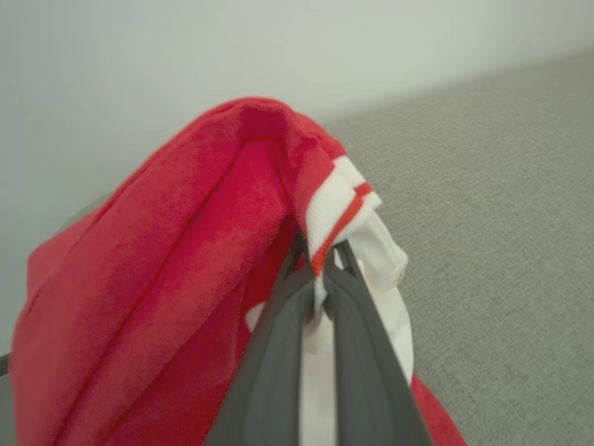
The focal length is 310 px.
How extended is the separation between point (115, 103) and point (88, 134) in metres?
0.044

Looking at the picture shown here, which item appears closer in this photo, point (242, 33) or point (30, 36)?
point (30, 36)

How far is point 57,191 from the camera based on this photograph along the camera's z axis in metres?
0.320

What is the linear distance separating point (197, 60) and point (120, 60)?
58 millimetres

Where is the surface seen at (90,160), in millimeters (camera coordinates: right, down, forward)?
(-207, -63, 306)

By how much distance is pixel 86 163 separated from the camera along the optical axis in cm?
30.6

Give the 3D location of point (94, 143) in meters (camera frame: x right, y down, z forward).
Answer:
(-0.193, -0.076, 0.291)

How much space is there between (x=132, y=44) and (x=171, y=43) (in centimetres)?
2.9

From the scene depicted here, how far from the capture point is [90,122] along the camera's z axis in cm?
27.1

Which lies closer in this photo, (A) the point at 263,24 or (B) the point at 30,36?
(B) the point at 30,36

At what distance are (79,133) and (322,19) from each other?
0.243 meters

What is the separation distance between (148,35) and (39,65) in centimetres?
8.2

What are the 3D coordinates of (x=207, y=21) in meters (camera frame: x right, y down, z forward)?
(-0.070, -0.157, 0.236)

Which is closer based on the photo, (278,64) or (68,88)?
(68,88)

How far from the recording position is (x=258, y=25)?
252 mm

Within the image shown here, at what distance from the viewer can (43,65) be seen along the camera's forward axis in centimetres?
22.0

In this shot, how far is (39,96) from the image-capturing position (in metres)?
0.237

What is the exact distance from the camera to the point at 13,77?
21.8cm

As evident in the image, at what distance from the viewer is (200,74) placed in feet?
0.883

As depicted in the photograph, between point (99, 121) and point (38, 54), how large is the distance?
0.223ft

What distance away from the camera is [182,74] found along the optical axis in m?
0.264
